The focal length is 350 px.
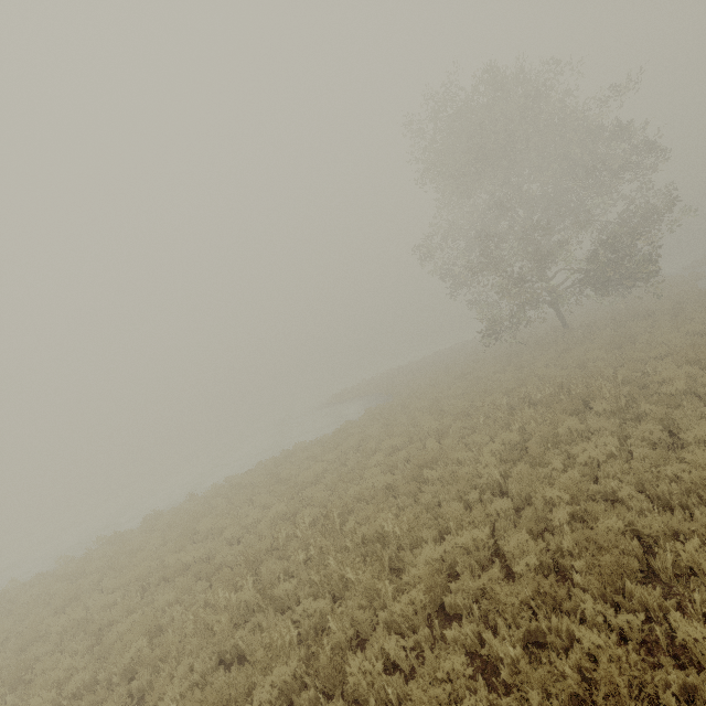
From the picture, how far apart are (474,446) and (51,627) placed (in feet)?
43.4

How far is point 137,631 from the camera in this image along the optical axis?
24.7 feet

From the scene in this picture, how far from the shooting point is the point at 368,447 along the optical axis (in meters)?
15.0

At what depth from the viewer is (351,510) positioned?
10.4 metres

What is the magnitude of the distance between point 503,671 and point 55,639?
10795 millimetres

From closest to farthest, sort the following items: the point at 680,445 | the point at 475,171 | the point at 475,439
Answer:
the point at 680,445, the point at 475,439, the point at 475,171

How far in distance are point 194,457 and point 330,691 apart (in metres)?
34.8

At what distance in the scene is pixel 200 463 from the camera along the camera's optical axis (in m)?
30.7

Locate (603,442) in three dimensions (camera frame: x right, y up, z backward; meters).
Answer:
(6.22, -2.23, -8.74)

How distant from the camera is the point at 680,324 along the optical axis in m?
15.3

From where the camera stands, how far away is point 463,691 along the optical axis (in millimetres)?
4426

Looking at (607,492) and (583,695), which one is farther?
(607,492)

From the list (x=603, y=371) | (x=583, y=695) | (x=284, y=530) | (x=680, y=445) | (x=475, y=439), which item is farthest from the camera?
(x=603, y=371)

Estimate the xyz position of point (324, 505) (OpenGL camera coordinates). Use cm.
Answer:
(-94, -508, -1173)

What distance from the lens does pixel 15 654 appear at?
9.05 m

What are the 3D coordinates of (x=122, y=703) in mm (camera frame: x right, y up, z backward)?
(-3948, -6011, -6059)

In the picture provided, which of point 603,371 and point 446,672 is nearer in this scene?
point 446,672

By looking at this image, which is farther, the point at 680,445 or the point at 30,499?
the point at 30,499

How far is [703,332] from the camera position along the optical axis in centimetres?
1426

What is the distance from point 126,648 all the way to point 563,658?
8.37 metres

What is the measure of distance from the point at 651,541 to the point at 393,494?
6.32 metres

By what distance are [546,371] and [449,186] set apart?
14148mm
